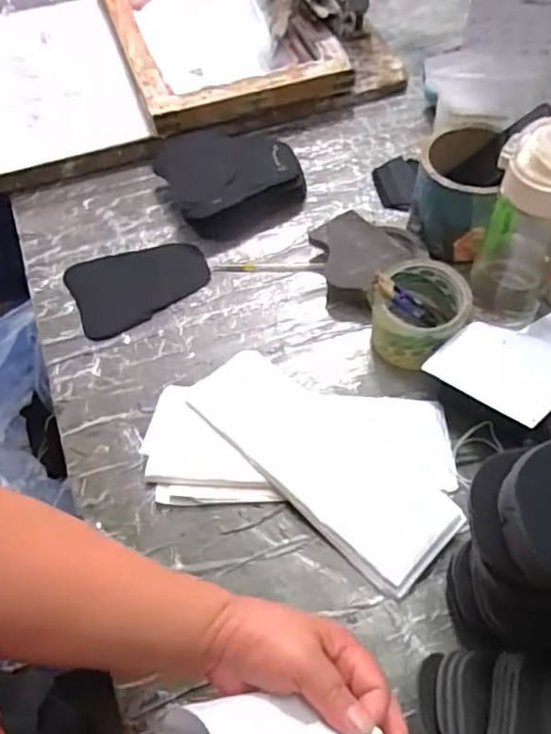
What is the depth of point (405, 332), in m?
0.584
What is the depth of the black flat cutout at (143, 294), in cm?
68.6
